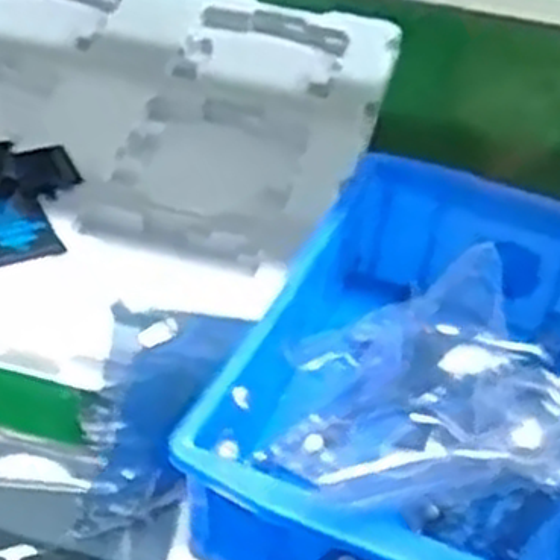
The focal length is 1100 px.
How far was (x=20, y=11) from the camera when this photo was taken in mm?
680

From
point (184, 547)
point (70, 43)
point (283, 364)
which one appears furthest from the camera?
point (70, 43)

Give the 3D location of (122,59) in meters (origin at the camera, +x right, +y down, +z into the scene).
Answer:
(-0.089, -0.123, 0.627)

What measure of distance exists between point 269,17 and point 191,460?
1.299 ft

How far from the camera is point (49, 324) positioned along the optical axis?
20.08 inches

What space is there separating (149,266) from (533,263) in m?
0.175

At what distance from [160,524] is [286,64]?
331 mm

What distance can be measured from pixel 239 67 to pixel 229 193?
4.89 inches

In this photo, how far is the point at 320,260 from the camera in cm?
44.4

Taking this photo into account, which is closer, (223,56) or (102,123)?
(102,123)

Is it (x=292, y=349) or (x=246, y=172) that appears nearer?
(x=292, y=349)

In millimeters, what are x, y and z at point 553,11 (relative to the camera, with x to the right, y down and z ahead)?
(174, -171, 742)

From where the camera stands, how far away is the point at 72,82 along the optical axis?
1.985ft

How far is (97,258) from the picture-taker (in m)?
0.522

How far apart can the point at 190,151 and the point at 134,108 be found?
4.2 cm

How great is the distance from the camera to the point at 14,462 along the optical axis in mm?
418

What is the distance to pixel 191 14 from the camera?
2.204 feet

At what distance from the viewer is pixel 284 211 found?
20.92 inches

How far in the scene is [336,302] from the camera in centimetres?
47.3

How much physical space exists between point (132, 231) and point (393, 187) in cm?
13.0

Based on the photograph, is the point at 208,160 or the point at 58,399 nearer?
the point at 58,399

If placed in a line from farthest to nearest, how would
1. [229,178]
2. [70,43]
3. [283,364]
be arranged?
1. [70,43]
2. [229,178]
3. [283,364]

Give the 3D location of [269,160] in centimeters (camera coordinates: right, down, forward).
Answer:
(-0.6, -6.1, 57.2)
